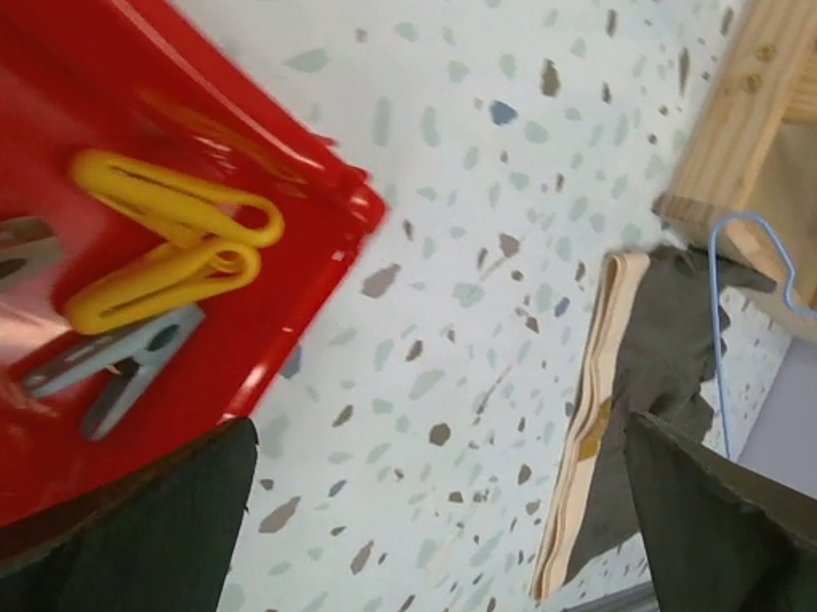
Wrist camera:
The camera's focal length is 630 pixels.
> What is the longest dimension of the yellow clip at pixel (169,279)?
57 millimetres
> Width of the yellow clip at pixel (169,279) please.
18 millimetres
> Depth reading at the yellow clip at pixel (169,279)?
190 millimetres
